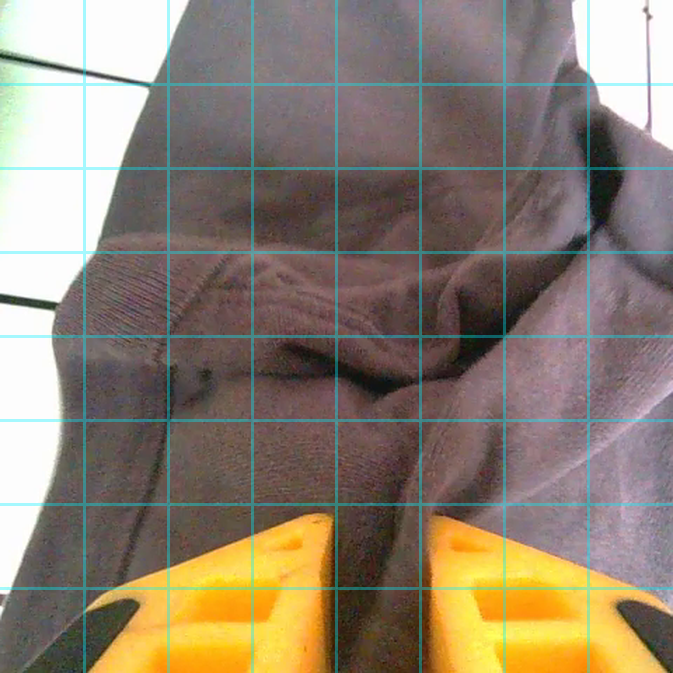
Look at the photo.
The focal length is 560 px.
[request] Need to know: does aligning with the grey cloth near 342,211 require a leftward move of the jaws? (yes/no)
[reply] Yes.
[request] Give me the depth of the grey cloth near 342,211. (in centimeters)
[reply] About 21.1 centimetres.
